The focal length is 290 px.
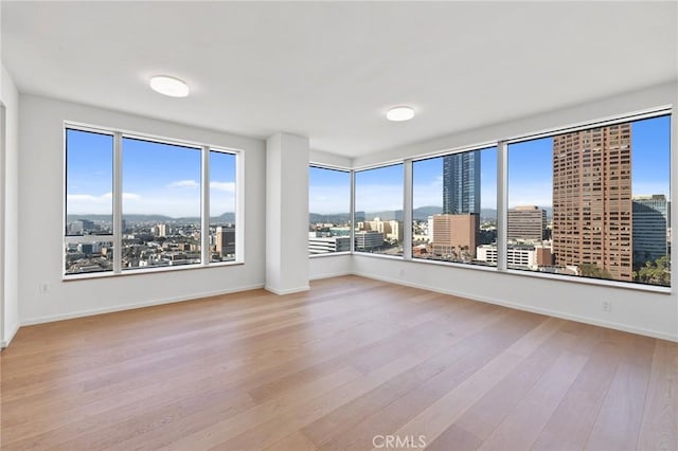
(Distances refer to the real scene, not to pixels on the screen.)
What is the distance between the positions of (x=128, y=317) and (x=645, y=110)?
6.64m

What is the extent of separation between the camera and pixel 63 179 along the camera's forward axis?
3.58 meters

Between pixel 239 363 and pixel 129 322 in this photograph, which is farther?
pixel 129 322

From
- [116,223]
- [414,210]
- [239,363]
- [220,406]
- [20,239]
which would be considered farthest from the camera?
[414,210]

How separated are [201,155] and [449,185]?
441 centimetres

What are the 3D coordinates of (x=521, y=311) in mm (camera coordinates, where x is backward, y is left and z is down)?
(-4008, -2558, 1208)

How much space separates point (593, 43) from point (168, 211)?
546cm

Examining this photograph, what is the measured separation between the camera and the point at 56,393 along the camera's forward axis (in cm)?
205

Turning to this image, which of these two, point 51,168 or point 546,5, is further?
point 51,168

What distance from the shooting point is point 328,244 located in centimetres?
657

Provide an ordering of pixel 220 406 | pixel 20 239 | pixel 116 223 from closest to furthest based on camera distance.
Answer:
pixel 220 406
pixel 20 239
pixel 116 223

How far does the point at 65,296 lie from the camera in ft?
11.8

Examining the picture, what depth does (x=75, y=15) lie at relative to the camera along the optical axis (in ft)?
6.73

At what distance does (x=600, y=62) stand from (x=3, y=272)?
236 inches

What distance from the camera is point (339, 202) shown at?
6.73 m

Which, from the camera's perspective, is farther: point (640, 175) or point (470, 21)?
point (640, 175)

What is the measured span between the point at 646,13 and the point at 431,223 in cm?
382

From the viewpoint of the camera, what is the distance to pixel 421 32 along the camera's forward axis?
7.28 ft

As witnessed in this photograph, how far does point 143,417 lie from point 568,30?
159 inches

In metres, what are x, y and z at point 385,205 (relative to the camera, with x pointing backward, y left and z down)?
(-6.41, -1.03, -0.44)

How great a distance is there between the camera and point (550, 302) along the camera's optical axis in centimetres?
384

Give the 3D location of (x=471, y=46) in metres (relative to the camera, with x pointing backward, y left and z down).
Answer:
(-2.38, -1.10, -1.49)

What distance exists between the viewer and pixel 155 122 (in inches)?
166
